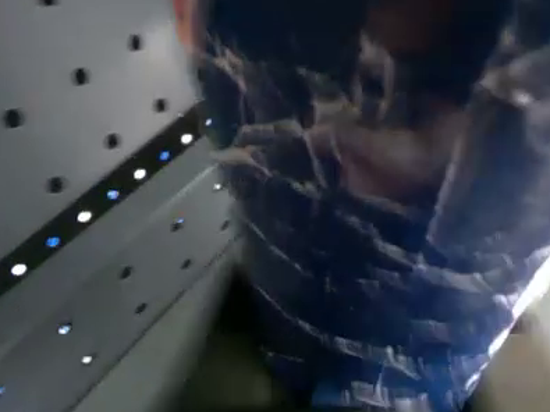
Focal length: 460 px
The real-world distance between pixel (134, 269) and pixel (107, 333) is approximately 3 cm.
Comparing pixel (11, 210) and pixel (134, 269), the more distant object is pixel (134, 269).
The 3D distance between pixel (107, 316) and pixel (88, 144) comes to 7 cm.
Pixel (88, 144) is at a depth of 15 cm.
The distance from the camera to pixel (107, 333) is 18 cm.
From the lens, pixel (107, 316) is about 18 cm away.
